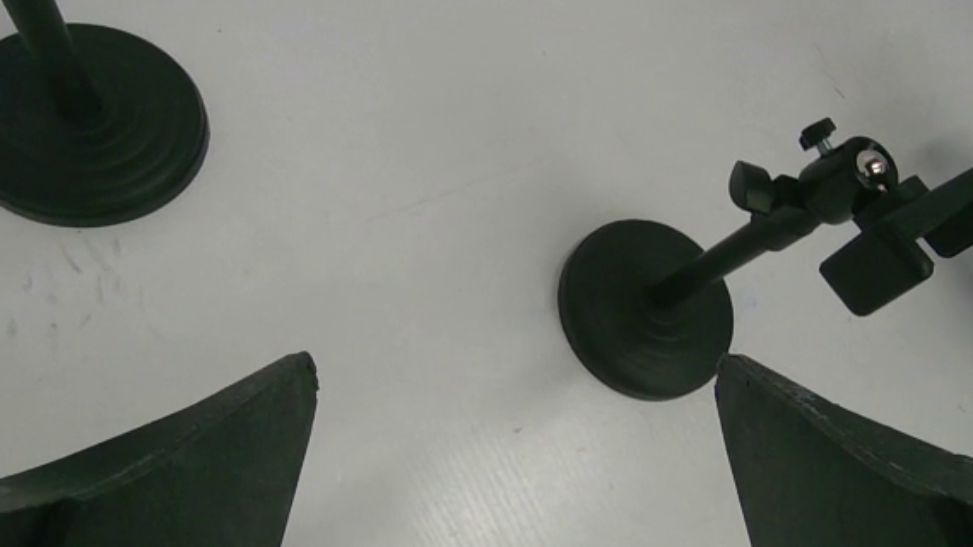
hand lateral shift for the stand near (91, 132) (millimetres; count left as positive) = 209
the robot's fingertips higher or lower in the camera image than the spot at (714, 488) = higher
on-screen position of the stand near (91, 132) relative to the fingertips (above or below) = above
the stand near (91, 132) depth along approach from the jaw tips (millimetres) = 184
